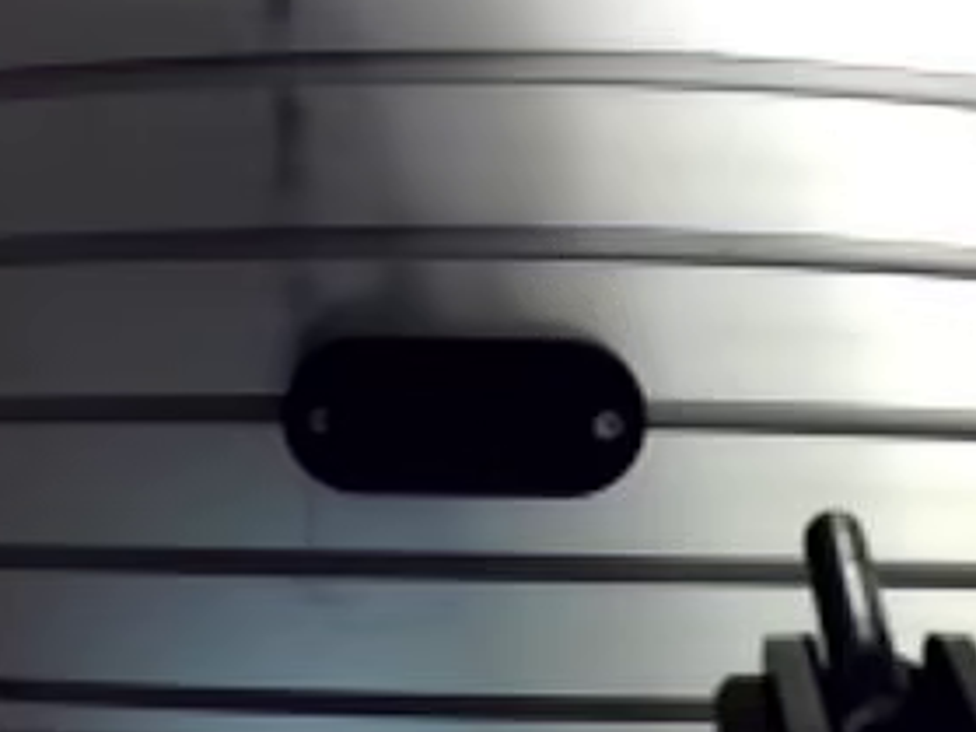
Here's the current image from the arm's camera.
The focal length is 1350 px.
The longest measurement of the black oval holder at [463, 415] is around 10.5 cm.
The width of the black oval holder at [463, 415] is 4.5 cm.
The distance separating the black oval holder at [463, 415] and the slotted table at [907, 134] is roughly 14.7 cm.
